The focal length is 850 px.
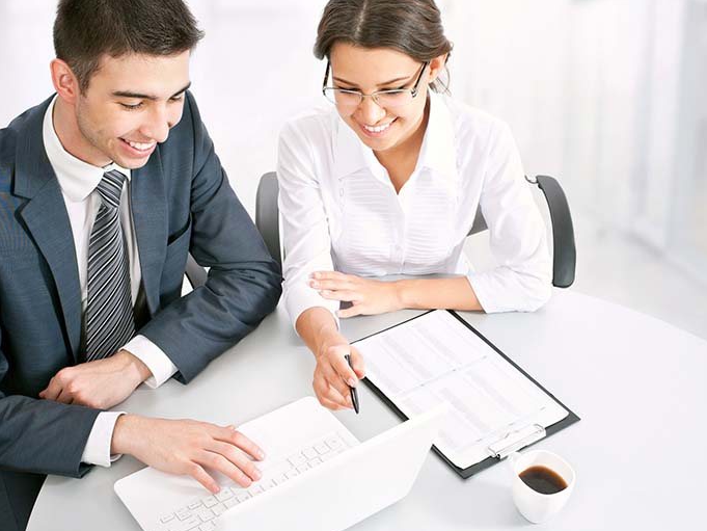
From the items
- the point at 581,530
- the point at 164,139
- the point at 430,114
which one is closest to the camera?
the point at 581,530

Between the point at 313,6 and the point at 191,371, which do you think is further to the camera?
the point at 313,6

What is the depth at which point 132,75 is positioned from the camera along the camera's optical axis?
4.40 ft

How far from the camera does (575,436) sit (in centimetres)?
137

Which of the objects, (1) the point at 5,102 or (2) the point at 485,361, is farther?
(1) the point at 5,102

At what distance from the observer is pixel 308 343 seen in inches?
61.2

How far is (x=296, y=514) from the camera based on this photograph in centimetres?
108

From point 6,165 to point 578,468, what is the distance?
3.43 feet

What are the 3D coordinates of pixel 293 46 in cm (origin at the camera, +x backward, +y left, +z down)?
(-377, 27, -97)

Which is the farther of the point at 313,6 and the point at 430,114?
the point at 313,6

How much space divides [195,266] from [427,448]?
83cm

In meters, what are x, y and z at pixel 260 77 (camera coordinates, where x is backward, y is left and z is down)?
(-3.72, 0.41, -0.82)

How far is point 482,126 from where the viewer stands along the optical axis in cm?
175

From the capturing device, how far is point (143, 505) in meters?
1.23

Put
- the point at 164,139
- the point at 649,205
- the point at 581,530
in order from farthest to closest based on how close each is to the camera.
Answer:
the point at 649,205 > the point at 164,139 > the point at 581,530

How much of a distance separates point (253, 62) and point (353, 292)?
2332mm

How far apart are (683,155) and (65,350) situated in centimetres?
247

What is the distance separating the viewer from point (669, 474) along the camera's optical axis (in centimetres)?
131

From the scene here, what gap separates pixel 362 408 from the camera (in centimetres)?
143

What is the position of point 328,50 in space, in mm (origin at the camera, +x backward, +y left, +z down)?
(-1595, 47, -402)

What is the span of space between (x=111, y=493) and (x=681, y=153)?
2606 millimetres

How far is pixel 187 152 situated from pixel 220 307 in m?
0.31

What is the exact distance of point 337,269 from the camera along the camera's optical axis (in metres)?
1.89
